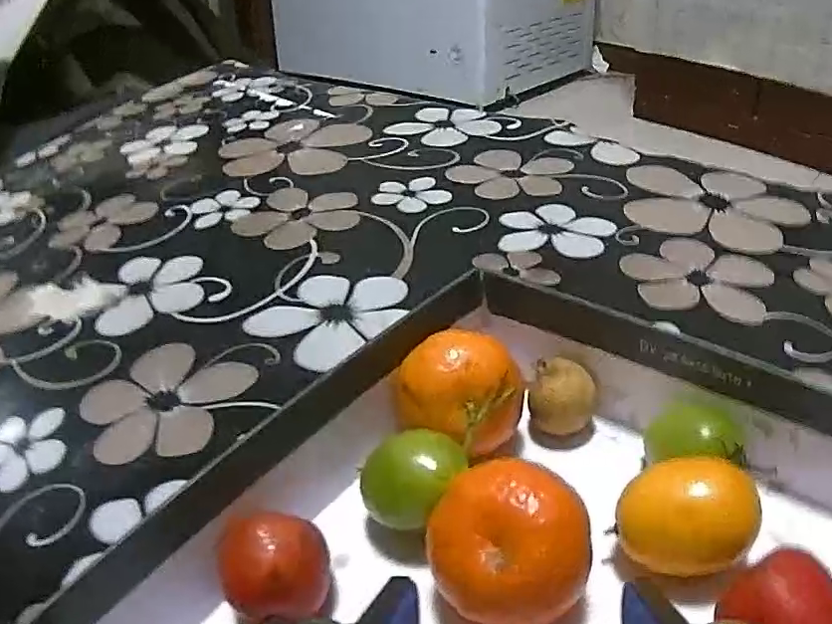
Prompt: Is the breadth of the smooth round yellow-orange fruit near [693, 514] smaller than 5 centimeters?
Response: Yes.

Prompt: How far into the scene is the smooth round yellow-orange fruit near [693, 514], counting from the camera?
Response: ~18.3 centimeters.

